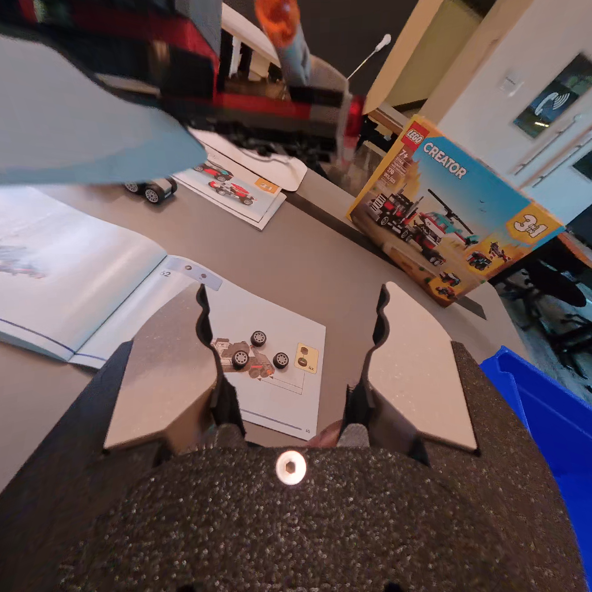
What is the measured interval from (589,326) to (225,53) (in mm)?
3420

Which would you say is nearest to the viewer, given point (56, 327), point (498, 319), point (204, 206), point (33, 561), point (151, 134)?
point (33, 561)

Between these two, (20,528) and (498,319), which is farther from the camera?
(498,319)

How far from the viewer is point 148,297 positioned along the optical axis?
221 millimetres

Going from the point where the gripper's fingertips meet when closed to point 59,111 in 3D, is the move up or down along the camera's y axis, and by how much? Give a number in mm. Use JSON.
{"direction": "up", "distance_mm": 27}

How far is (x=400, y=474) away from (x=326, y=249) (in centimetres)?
37.2

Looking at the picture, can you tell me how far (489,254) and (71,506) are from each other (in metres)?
0.487

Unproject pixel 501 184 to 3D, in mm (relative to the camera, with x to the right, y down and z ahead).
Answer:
(284, -155, 344)

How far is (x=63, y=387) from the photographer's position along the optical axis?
0.163m

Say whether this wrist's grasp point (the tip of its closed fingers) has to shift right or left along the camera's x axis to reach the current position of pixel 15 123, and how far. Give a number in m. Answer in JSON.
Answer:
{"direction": "left", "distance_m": 0.048}

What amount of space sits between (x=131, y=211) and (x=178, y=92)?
0.264 meters

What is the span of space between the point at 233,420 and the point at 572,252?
2.312m

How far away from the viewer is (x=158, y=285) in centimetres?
23.1

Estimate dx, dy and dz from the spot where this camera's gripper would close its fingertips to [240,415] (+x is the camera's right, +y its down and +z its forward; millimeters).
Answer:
(-42, 103, 53)

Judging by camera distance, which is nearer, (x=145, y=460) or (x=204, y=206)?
(x=145, y=460)

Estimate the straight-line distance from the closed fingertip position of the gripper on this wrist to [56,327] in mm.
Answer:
176

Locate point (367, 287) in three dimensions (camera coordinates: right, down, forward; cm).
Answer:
(11.1, -1.3, 38.7)

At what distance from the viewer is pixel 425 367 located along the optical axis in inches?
3.04

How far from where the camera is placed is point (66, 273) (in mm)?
203

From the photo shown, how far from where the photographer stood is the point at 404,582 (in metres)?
0.037

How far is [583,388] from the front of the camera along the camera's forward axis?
2.142 m

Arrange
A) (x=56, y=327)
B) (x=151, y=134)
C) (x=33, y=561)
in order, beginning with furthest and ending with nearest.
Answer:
(x=56, y=327)
(x=151, y=134)
(x=33, y=561)

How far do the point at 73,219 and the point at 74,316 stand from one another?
11.0cm

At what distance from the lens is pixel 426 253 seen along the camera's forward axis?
43.5 cm

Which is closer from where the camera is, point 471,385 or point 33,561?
point 33,561

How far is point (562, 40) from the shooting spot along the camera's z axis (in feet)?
9.330

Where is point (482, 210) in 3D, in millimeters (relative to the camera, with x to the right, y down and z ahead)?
(275, -126, 367)
